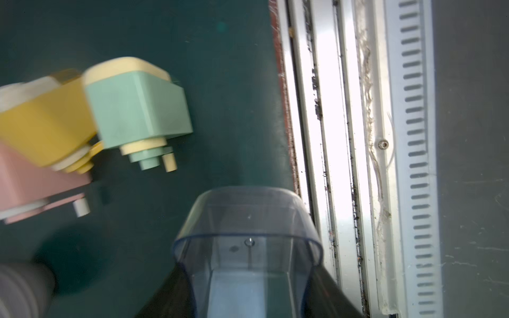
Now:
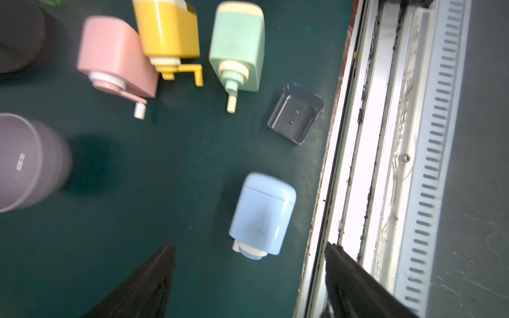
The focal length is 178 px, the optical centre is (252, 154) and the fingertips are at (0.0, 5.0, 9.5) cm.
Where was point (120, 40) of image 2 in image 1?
[4, 173]
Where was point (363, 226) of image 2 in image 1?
[357, 228]
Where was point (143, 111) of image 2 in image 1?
[85, 206]
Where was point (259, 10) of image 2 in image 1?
[131, 62]
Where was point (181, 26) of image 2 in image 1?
[61, 109]
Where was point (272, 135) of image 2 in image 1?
[230, 173]
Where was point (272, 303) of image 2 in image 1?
out of view
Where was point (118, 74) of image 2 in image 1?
[24, 202]
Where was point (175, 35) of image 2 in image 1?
[57, 131]
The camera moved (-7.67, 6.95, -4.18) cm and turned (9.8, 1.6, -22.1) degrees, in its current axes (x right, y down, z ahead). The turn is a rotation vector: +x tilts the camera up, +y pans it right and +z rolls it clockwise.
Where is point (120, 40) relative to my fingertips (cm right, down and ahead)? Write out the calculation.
In image 1: (4, 173)
Lens distortion: small
With the camera's turn undone = (4, 173) rotated by (-9.8, -1.6, 22.1) degrees = (-2, 105)
Disparity in x = -2 - 120 = -122 px
Pixels from centre = -2 - 252 = -254 px
Depth = (focal length * move right - pixels from centre * move ahead) / disparity = (178 * (-7.67) - (-254) * (-4.18)) / (-122) = (-1365.26 - 1061.72) / (-122) = -2426.98 / (-122) = 19.9 cm
Right of the camera ~ -14.8 cm
Down from the camera ~ -12.0 cm
From the fingertips = (right, down, depth) - fingertips = (-14.8, -12.0, 19.9) - (0.0, 5.0, 9.5) = (-14.8, -17.0, 10.4) cm
If I closed now, would that point be between the fingertips? no
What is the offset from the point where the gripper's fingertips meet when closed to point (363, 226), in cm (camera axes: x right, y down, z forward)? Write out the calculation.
In image 1: (357, 228)
Lens distortion: small
With the camera's turn undone = (357, 228) rotated by (-9.8, -1.6, 22.1) degrees = (317, 303)
Disparity in y = 303 - 226 = 77 px
Pixels from centre = 303 - 154 = 149 px
Depth = (focal length * move down - pixels from centre * move ahead) / disparity = (178 * 6.95 - 149 * (-4.18)) / 77 = (1237.1 - (-622.82)) / 77 = 1859.92 / 77 = 24.2 cm
Right of the camera ~ 15.2 cm
Down from the camera ~ 9.3 cm
From the fingertips = (right, down, depth) - fingertips = (15.2, 9.3, 24.2) - (0.0, 5.0, 9.5) = (15.2, 4.3, 14.7) cm
If I closed now, would that point be between the fingertips? no
